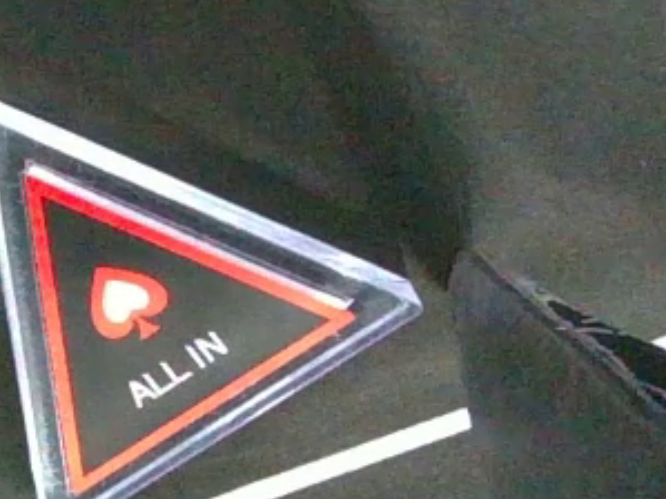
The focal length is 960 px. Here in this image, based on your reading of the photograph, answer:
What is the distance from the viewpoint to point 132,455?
15.6 cm

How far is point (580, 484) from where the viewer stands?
0.10 m

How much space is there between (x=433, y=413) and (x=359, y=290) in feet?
0.09

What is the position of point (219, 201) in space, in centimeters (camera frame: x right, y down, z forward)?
(-1.8, -0.8, 14.9)

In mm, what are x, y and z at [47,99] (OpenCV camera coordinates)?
(-43, -23, 139)

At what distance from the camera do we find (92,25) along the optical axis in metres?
0.14

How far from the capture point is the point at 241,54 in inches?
5.55

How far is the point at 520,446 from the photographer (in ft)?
0.41

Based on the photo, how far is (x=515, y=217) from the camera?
0.515 feet

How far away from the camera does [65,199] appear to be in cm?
13.9

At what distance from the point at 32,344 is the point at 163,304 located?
2.2 cm

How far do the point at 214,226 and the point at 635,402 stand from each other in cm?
7.4

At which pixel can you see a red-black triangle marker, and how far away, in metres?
(172, 312), 0.146 metres

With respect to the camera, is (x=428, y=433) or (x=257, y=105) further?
(x=428, y=433)

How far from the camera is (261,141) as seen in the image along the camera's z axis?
0.480ft

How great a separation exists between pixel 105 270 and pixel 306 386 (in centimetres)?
4.0

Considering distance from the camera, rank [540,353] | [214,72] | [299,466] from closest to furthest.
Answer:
[540,353] → [214,72] → [299,466]

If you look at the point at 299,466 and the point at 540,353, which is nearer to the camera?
the point at 540,353
